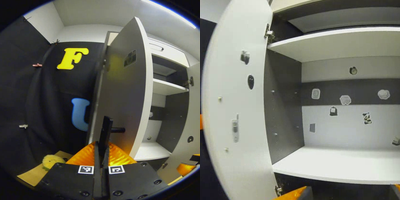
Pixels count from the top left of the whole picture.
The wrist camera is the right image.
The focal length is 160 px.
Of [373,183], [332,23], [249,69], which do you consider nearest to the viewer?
[373,183]

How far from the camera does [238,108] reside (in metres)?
0.394

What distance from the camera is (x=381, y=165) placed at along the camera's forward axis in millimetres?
374

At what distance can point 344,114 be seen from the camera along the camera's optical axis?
588 millimetres

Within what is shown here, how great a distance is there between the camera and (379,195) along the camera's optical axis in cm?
41.2

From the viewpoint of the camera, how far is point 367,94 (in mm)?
545

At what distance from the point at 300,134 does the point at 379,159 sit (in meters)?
0.357

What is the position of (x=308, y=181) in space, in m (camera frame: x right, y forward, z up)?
(0.013, 0.593, -0.399)

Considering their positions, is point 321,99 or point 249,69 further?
point 321,99

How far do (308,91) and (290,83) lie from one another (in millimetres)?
94

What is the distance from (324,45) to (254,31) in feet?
0.767

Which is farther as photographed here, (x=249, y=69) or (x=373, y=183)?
(x=249, y=69)

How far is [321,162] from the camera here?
0.459 meters

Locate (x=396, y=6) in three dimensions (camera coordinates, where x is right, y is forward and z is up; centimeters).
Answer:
(28.5, 36.3, 39.0)

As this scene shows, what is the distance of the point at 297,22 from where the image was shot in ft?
1.958

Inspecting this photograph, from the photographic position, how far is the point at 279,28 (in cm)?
53.4

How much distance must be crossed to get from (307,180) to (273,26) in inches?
28.18
